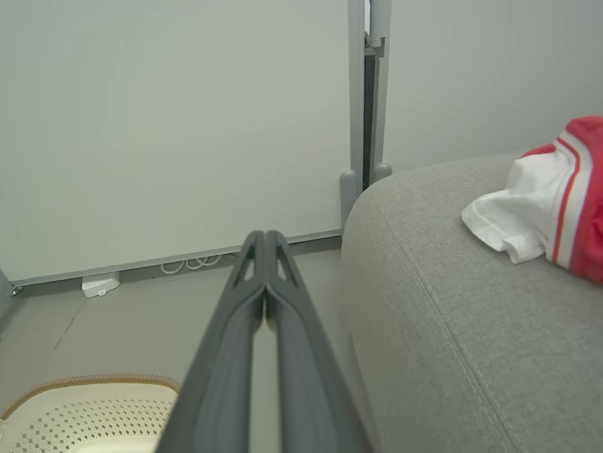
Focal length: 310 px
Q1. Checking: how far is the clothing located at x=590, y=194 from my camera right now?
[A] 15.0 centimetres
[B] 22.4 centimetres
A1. [B]

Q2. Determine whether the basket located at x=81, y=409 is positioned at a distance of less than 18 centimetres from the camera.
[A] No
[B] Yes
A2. [A]

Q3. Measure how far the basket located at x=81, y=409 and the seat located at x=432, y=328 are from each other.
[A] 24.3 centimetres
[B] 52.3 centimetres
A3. [B]

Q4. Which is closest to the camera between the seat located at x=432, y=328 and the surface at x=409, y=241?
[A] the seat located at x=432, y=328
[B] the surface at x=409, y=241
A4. [A]

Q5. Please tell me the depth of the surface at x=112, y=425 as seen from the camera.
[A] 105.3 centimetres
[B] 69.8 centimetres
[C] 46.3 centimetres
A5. [C]

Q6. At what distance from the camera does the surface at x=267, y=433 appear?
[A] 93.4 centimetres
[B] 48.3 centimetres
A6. [B]

